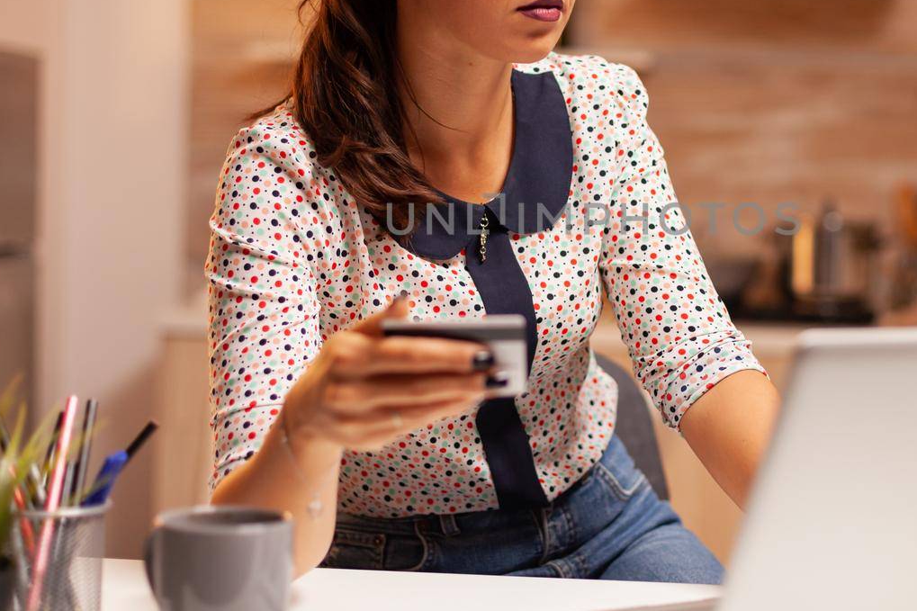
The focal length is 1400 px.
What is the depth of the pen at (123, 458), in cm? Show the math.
Edges: (148, 421), (88, 507)
True size across the line of sight ≈ 6.9 cm
Size in the image = √((148 - 88)² + (507 - 421)²) = 105 px
Distance from the camera = focal length · true size / size in the image = 1400 · 6.9 / 105 = 92.0 cm
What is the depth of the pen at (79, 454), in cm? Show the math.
Edges: (93, 399), (70, 507)
True size across the line of sight ≈ 7.1 cm
Size in the image = √((93 - 70)² + (507 - 399)²) = 110 px
Distance from the camera = focal length · true size / size in the image = 1400 · 7.1 / 110 = 90.4 cm
